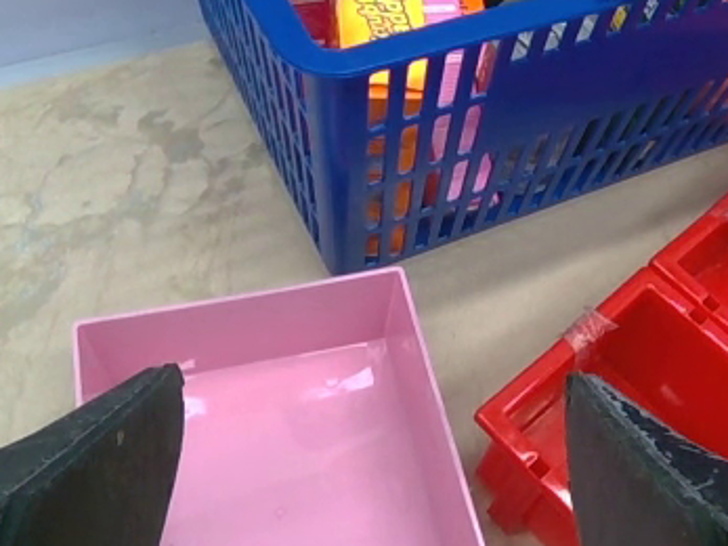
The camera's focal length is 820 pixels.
Operator: What's nearer the camera in this picture, pixel (479, 5) or the pink box at (288, 523)?
Robot: The pink box at (288, 523).
Operator: What's nearer the camera in this picture, pixel (500, 158) or pixel (643, 229)?
Robot: Pixel (500, 158).
Operator: camera to pixel (684, 131) distance pls
Give it in centimetres. No need to be exact.
Robot: ~48 cm.
